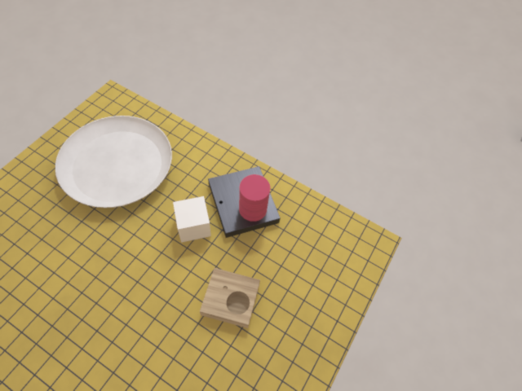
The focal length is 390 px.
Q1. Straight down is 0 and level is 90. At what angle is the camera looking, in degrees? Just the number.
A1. 31

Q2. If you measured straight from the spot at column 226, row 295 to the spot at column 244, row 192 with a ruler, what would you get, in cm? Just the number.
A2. 14.6

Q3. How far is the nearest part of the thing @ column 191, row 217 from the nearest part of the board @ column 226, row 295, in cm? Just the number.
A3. 5.9

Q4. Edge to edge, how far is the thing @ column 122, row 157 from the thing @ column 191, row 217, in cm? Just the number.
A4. 5.0

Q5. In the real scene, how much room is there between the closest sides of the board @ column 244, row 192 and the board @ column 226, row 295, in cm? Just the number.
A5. 5.8

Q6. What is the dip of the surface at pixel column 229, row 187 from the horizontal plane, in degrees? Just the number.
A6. 0

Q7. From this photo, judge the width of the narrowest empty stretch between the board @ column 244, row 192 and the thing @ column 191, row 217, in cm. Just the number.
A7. 1.8

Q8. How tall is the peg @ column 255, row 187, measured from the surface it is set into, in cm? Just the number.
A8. 6.4

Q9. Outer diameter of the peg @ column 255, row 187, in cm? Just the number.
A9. 4.5

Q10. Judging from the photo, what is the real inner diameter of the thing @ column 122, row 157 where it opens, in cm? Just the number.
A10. 18.3

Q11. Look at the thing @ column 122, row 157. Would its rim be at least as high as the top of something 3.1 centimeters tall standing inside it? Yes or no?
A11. No.

